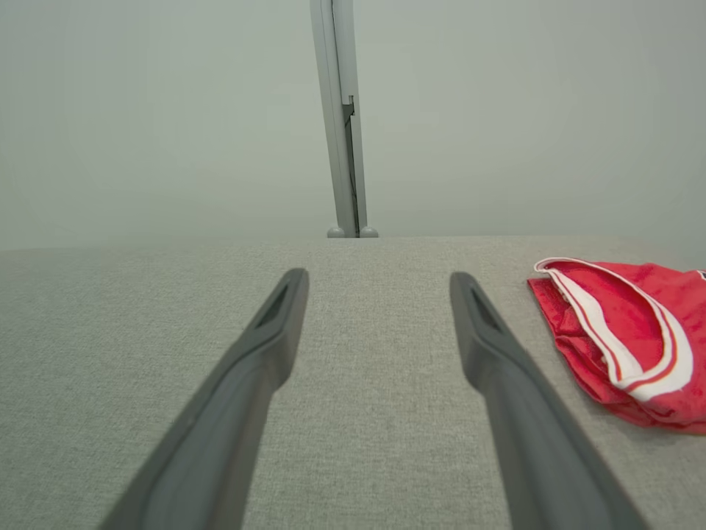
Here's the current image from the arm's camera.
The surface at column 432, row 313 lies at roughly twelve inches from the camera.
Seen from the camera, the surface at column 67, row 44 lies at a depth of twenty-six inches.
Going straight from the surface at column 357, row 29 to the surface at column 535, row 414 covers twenty-six inches.
The surface at column 48, row 305 appears at a camera distance of fifteen inches.
The surface at column 357, row 29 appears at a camera distance of twenty-three inches.
Of the surface at column 659, row 362 and the surface at column 535, row 414, the one farther from the camera is the surface at column 659, row 362.
